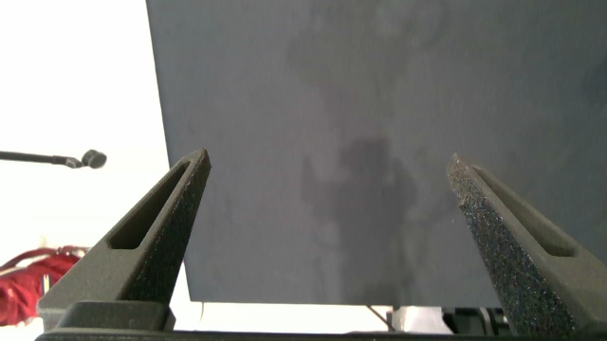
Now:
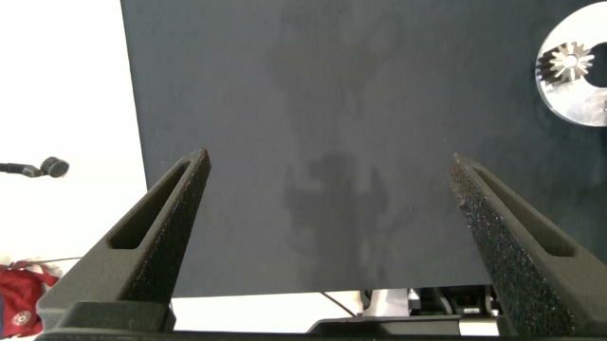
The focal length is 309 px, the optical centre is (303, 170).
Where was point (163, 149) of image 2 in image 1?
[188, 151]
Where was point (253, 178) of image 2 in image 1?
[280, 183]
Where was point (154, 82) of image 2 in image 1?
[178, 82]
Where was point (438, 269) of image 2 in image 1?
[482, 288]
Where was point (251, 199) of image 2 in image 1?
[278, 205]
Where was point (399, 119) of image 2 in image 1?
[442, 121]
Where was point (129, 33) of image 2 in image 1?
[153, 31]
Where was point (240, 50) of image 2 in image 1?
[267, 46]
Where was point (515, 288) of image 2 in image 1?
on the gripper
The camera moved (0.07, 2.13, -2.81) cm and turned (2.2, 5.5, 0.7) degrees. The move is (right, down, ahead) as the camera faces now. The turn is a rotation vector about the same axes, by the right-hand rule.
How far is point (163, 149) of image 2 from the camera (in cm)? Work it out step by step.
Match in image 1: (188, 151)
Lens distortion: small
Without the rotation = (188, 151) rotated by (-2.2, -5.5, -0.7) degrees = (153, 164)
Disparity in y = 164 - 149 = 15 px
Pixels from centre = 164 - 170 = -6 px
Depth = (focal length * move down - pixels from centre * move ahead) / disparity = (309 * 2.13 - (-6) * (-2.81)) / 15 = (658.17 - 16.86) / 15 = 641.31 / 15 = 42.8 cm
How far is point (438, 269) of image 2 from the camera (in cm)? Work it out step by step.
Match in image 1: (482, 288)
Lens distortion: small
Without the rotation = (482, 288) rotated by (-2.2, -5.5, -0.7) degrees = (448, 294)
Disparity in y = 294 - 269 = 25 px
Pixels from centre = 294 - 170 = 124 px
Depth = (focal length * move down - pixels from centre * move ahead) / disparity = (309 * 2.13 - 124 * (-2.81)) / 25 = (658.17 - (-348.44)) / 25 = 1006.61 / 25 = 40.3 cm
